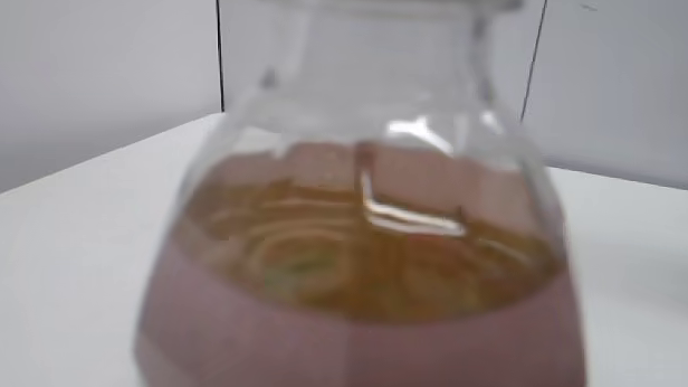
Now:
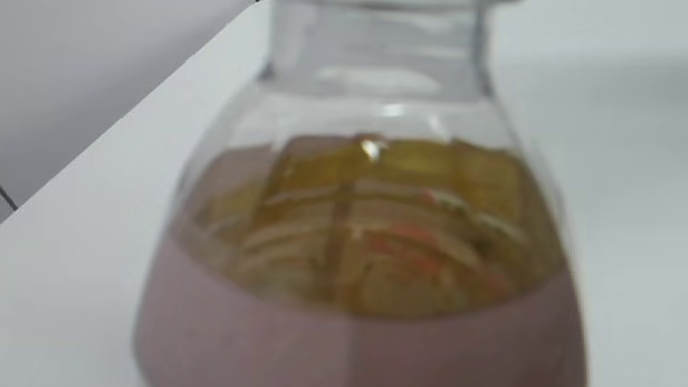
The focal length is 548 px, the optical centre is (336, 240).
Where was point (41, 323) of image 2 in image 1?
out of view
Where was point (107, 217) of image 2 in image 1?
[1, 264]
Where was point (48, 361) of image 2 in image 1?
out of view
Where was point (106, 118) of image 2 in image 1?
[34, 172]
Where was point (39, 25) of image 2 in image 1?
[0, 66]
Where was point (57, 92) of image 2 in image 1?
out of view
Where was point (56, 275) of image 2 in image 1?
out of view
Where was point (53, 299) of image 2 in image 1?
out of view
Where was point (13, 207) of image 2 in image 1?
out of view
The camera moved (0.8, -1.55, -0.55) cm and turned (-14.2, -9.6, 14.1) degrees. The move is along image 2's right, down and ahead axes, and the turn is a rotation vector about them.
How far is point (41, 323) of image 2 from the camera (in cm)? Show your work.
Match in image 1: out of view, so can't triangulate
Estimated depth ≈ 31.6 cm
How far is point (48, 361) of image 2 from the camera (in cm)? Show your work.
Match in image 1: out of view, so can't triangulate
Estimated depth ≈ 29.2 cm
